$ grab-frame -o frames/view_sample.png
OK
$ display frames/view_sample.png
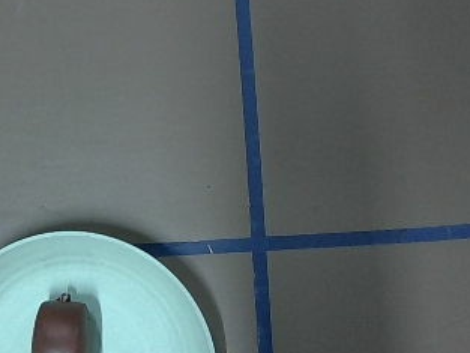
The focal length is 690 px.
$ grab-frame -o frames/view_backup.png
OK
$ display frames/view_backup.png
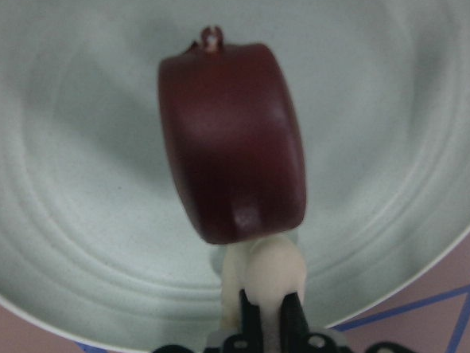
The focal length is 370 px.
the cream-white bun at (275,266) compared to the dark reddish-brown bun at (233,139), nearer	The dark reddish-brown bun
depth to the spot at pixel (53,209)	13.6 centimeters
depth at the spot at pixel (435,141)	14.9 centimeters
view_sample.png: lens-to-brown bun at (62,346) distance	45.7 centimeters
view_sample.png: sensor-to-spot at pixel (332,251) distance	50.6 centimeters
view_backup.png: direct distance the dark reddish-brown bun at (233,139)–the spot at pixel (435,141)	10.1 centimeters
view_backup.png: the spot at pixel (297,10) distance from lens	11.2 centimeters
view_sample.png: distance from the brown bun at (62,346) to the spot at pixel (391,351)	22.9 centimeters
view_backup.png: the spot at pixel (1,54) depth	9.8 centimeters
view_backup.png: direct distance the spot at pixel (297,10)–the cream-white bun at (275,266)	9.3 centimeters
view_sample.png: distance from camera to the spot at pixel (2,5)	49.2 centimeters
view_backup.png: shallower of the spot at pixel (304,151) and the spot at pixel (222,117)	The spot at pixel (222,117)
